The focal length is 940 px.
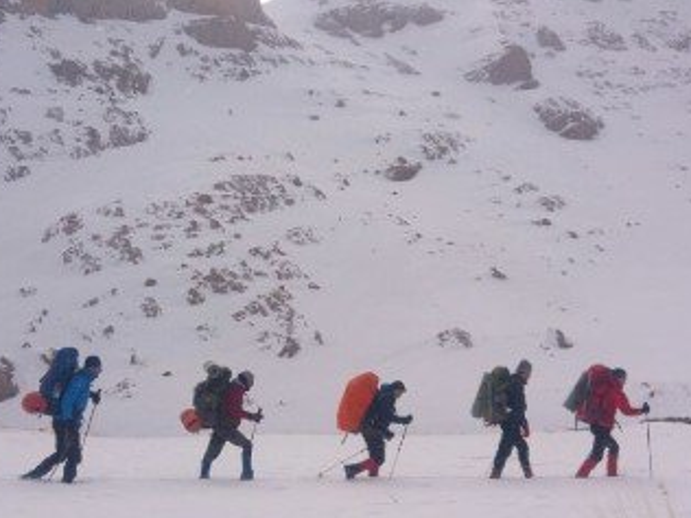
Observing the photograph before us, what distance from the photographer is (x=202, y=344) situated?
123 ft

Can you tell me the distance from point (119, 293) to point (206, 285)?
3.79m

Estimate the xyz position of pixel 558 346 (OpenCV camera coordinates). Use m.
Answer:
(8.68, 3.58, 39.17)

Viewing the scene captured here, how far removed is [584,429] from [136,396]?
15734mm

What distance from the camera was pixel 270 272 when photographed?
140ft

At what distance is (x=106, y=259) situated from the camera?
4237 centimetres

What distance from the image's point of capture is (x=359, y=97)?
68.6m

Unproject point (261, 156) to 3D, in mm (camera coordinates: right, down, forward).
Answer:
(-4860, -5913, 53982)

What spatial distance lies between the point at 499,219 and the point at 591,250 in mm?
5106

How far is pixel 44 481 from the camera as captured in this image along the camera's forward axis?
42.9 ft

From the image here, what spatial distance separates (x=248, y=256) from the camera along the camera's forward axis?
43263mm

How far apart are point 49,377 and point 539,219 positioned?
43.7 meters

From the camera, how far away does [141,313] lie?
38.6 meters

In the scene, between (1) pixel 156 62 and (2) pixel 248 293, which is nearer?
(2) pixel 248 293

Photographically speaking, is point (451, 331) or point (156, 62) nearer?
point (451, 331)

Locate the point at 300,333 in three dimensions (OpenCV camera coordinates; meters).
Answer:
(-1.87, 3.08, 38.93)

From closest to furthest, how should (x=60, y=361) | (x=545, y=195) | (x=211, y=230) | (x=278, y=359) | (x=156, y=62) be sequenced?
(x=60, y=361) < (x=278, y=359) < (x=211, y=230) < (x=545, y=195) < (x=156, y=62)

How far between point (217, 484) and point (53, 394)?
262cm

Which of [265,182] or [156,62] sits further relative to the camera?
[156,62]

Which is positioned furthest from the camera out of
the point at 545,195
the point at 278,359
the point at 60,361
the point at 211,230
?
the point at 545,195

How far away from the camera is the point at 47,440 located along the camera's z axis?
23.6 meters

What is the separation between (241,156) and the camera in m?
53.5

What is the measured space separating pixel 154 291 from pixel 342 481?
2772cm
